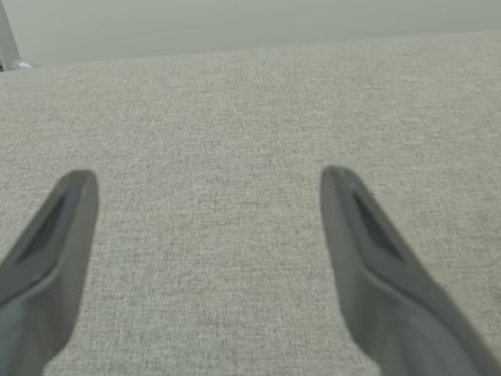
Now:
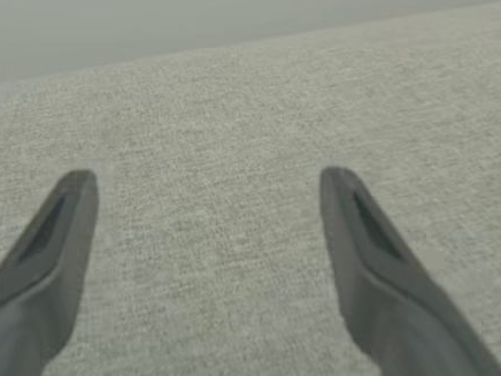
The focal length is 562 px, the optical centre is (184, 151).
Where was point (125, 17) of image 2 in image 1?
[346, 10]
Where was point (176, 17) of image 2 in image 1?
[385, 13]
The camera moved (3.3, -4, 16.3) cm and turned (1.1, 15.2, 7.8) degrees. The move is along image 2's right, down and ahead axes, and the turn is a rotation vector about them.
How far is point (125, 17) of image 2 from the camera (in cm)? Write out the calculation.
In image 1: (346, 10)
Lens distortion: small
With the camera's turn undone = (346, 10) rotated by (-1.1, -15.2, -7.8) degrees = (174, 16)
Shift in x = 174 - 125 = 49 px
Pixels from centre = 174 - 184 = -10 px
Depth = (focal length * move right - pixels from centre * move ahead) / shift = (562 * 3.3 - (-10) * 16.3) / 49 = (1854.6 - (-163)) / 49 = 2017.6 / 49 = 41.2 cm
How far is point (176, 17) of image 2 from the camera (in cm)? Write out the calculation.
In image 1: (385, 13)
Lens distortion: small
With the camera's turn undone = (385, 13) rotated by (-1.1, -15.2, -7.8) degrees = (210, 16)
Shift in x = 210 - 176 = 34 px
Pixels from centre = 210 - 184 = 26 px
Depth = (focal length * move right - pixels from centre * move ahead) / shift = (562 * 3.3 - 26 * 16.3) / 34 = (1854.6 - 423.8) / 34 = 1430.8 / 34 = 42.1 cm
